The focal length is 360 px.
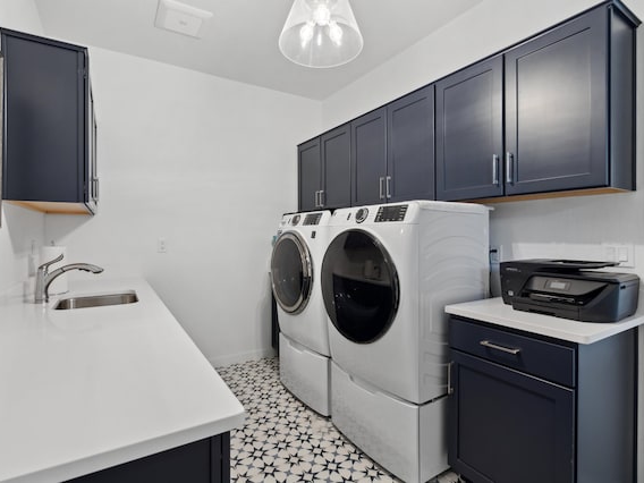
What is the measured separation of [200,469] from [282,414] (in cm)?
184

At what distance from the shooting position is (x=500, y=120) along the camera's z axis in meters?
1.82

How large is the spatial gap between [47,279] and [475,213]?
83.9 inches

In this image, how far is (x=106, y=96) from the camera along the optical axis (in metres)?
2.67

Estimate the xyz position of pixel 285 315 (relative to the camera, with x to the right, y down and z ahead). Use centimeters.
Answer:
(-27, 54, 260)

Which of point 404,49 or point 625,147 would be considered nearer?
point 625,147

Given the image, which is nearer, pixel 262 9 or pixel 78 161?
pixel 78 161

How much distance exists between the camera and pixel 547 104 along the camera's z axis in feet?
5.40

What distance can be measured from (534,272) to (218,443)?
1.50 metres

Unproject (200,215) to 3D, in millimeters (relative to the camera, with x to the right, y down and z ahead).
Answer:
(-1056, -221, 3055)

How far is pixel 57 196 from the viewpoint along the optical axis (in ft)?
5.10

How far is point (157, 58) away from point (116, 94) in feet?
1.43

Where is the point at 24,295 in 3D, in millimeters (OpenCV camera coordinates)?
(-1448, 262, 1691)

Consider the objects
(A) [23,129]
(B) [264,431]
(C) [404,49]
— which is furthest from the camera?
(C) [404,49]

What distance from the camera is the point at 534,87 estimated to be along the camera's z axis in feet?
5.54

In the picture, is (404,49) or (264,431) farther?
(404,49)

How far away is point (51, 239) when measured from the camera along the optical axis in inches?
97.8

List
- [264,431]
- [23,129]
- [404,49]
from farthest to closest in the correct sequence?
1. [404,49]
2. [264,431]
3. [23,129]

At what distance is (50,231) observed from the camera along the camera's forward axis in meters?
2.48

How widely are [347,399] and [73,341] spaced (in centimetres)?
146

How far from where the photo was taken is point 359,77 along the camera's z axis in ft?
10.7

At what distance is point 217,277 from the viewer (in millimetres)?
3141

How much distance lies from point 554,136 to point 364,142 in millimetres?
1313
